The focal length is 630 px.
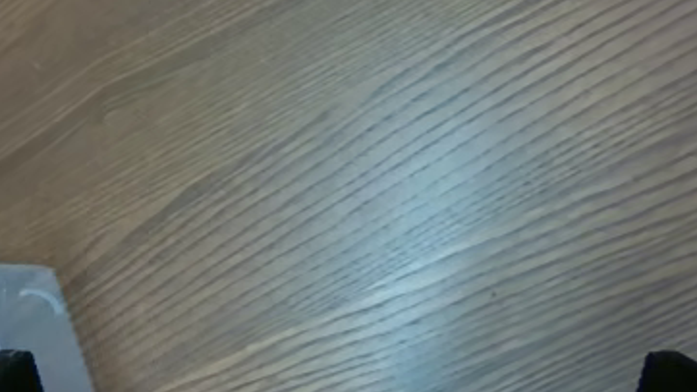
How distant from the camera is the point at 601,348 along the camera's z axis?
37.9 centimetres

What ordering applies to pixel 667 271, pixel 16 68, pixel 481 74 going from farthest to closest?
pixel 16 68 → pixel 481 74 → pixel 667 271

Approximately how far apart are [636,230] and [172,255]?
305 millimetres

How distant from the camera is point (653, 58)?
38.2 cm

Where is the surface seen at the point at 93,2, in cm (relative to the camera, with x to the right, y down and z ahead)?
(-20.1, -15.2, 47.7)

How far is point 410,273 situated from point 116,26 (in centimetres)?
29.0

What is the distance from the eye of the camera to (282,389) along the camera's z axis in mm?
423

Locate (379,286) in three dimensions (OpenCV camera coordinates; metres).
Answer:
(0.020, 0.058, 0.412)

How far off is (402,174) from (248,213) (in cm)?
11.1

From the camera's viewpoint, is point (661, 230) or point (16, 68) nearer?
point (661, 230)

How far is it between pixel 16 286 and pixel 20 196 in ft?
0.310

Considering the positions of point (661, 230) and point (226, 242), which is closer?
point (661, 230)

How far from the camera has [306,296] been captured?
42.3 cm

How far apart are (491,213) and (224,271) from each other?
0.606ft

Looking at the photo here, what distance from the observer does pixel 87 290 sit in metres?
0.461

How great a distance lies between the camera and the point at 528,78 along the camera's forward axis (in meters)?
0.398

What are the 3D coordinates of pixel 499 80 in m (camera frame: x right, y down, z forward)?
(0.096, -0.075, 0.402)

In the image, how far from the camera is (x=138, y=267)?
17.83 inches

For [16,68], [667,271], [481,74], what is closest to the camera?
[667,271]

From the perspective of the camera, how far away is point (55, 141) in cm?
47.6

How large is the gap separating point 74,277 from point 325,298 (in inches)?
7.66

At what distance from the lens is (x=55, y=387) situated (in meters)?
0.414
